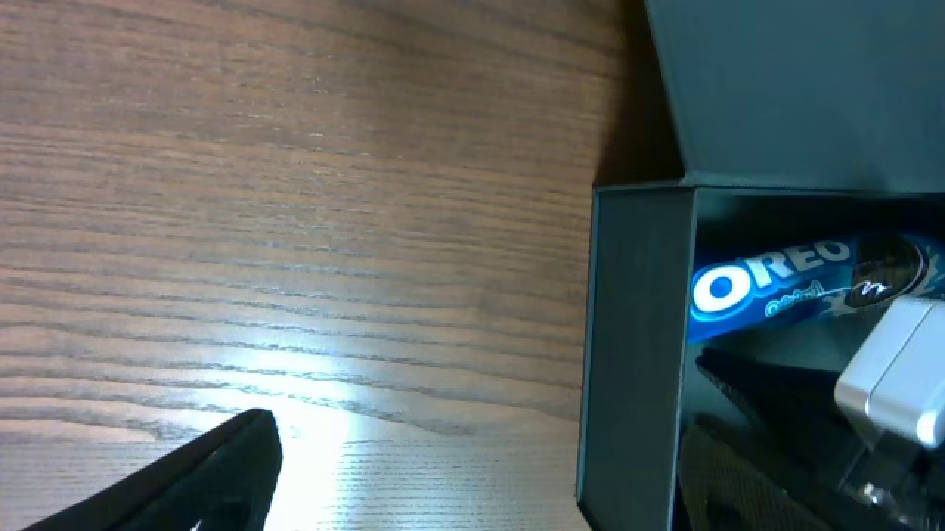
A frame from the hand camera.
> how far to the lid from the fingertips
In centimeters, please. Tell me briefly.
Estimated at 20.4 centimeters.
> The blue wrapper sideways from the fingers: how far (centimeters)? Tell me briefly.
17.3 centimeters right to line up with the blue wrapper.
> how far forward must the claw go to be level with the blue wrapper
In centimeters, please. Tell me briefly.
13.4 centimeters ahead.
